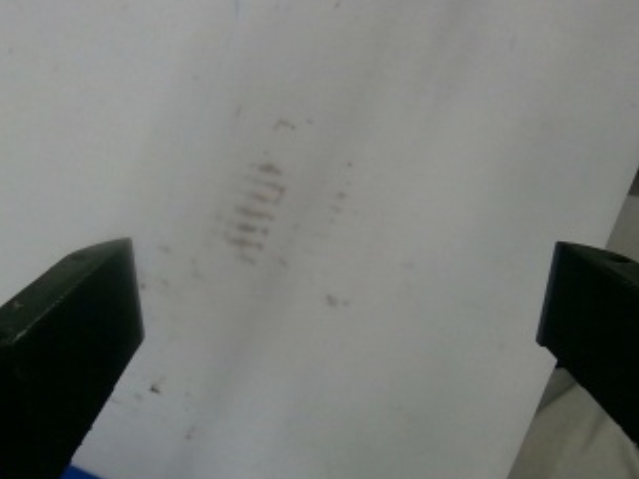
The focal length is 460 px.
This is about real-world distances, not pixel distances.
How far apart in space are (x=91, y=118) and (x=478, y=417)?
0.351 meters

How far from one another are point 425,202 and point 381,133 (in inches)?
2.28

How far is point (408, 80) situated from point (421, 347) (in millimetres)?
188

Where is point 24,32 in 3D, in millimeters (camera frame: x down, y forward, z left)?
(-152, 323, 217)

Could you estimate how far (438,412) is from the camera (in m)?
0.327

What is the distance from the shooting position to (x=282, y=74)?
324mm

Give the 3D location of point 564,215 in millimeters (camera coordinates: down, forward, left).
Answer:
(-17, 327, -170)

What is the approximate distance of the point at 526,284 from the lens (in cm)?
32.7

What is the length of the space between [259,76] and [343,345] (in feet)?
0.659

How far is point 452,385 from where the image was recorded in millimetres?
327

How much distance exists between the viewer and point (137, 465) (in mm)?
325

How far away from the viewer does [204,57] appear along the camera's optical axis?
32.4 centimetres

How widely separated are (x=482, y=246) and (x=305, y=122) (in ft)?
0.498

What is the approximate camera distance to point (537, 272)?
327mm

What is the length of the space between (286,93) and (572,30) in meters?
0.203

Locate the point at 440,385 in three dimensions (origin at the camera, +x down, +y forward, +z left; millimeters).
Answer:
(104, 327, -85)

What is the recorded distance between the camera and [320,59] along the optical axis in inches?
12.77

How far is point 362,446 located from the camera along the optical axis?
0.326m
